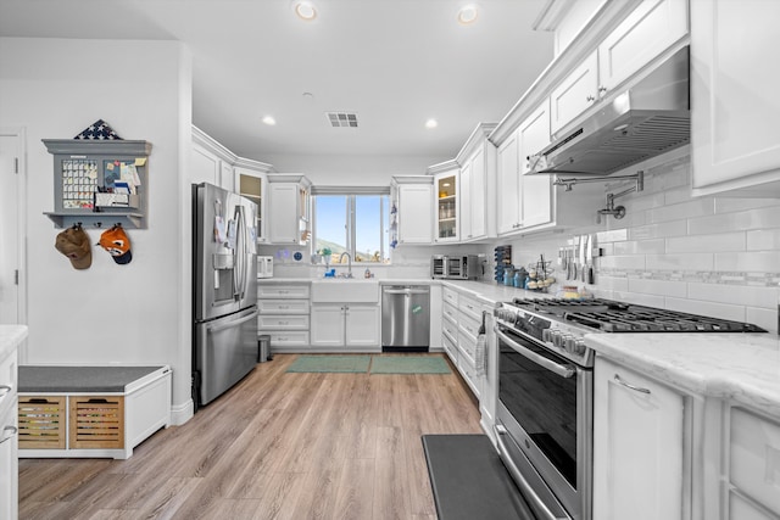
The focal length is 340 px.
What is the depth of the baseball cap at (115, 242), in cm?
245.3
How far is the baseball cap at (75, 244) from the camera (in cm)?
243.6
